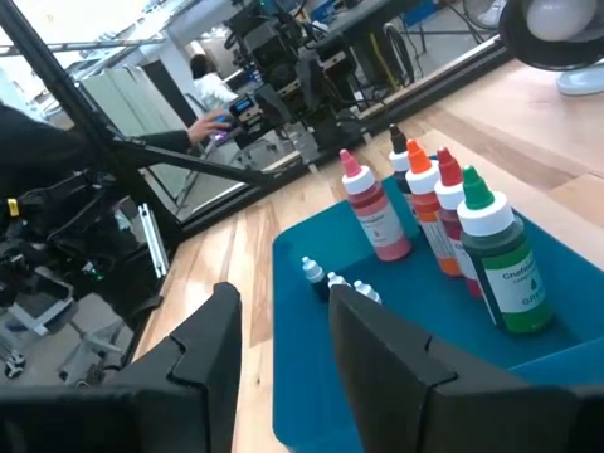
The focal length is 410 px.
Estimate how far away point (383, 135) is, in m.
0.704
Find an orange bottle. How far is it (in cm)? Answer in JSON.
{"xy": [423, 176], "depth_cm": 30.5}
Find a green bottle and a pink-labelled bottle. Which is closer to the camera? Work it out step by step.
Green bottle: pixel (492, 238), depth ≈ 23.4 cm
Pink-labelled bottle: pixel (369, 201), depth ≈ 37.5 cm
Depths: 23.4 < 37.5
Answer: green bottle
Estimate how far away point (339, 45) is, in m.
0.556
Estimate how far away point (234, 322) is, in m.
0.085
